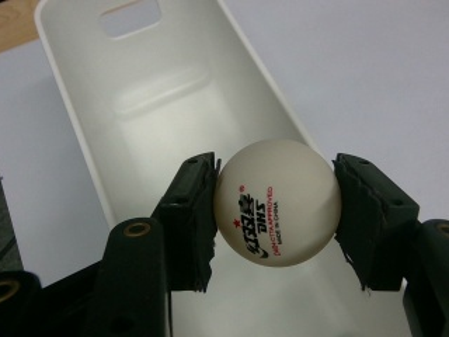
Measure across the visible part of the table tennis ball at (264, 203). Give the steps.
True size ≈ 3.7 cm
Edges: (215, 203), (340, 203)
Apparent size = 340 − 215 = 125 px
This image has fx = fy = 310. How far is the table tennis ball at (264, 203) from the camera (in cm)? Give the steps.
Distance = focal length × true size ÷ apparent size = 310 × 3.7 ÷ 125 = 9.2 cm
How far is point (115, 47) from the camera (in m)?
0.22
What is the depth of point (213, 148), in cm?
24.2
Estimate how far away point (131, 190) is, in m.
0.23
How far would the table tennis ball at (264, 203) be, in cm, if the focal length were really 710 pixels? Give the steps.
Distance = focal length × true size ÷ apparent size = 710 × 3.7 ÷ 125 = 21.0 cm
